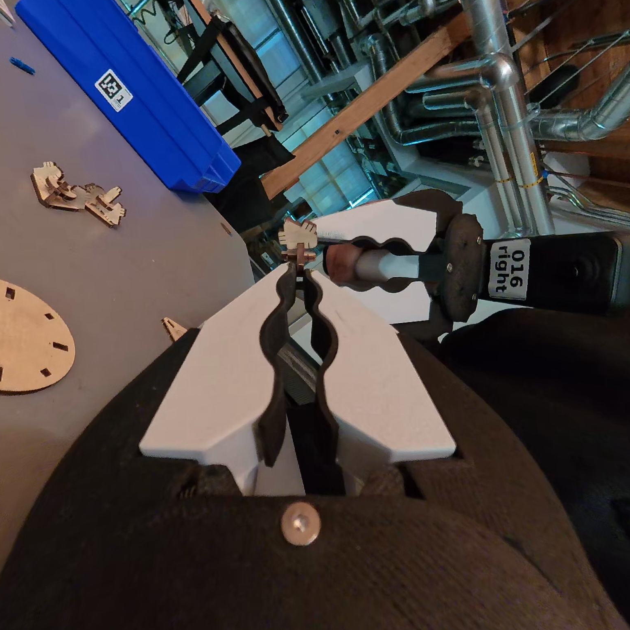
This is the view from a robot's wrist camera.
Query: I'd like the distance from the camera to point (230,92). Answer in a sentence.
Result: Relative to the camera, point (230,92) sits at a depth of 195 centimeters.
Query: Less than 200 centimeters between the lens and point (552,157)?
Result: no
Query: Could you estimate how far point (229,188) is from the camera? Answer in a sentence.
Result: From the viewpoint of this photo, point (229,188) is 198 centimeters away.
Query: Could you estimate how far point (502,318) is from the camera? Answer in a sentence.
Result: Point (502,318) appears at a camera distance of 36 centimeters.
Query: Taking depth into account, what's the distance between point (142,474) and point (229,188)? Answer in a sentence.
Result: Measured in 3D, the distance from point (142,474) to point (229,188) is 215 centimeters.
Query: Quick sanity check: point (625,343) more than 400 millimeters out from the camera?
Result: no
